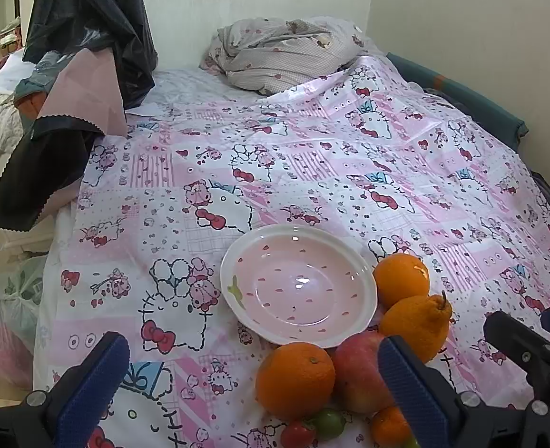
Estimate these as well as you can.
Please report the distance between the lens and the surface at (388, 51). 146.1 centimetres from the camera.
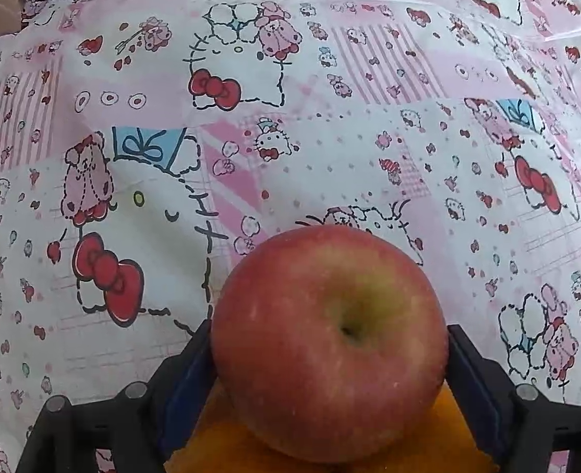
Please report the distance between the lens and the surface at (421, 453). 8.7 centimetres from the camera.
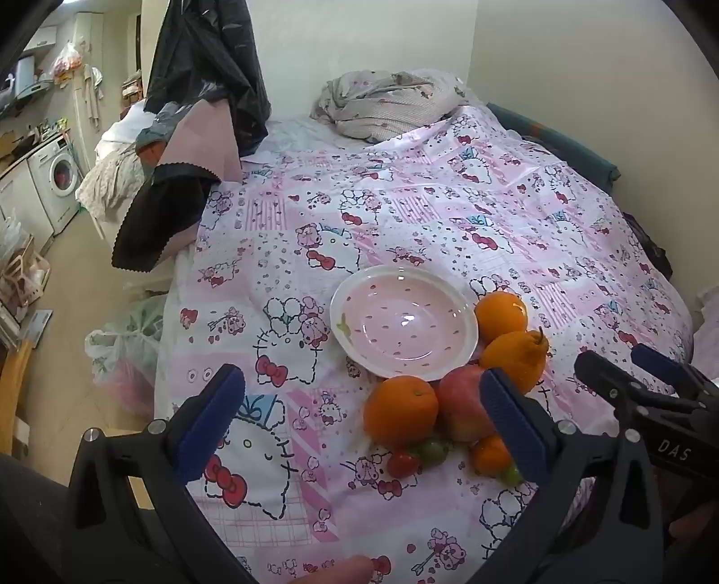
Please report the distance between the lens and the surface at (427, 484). 22.0 centimetres from the camera.
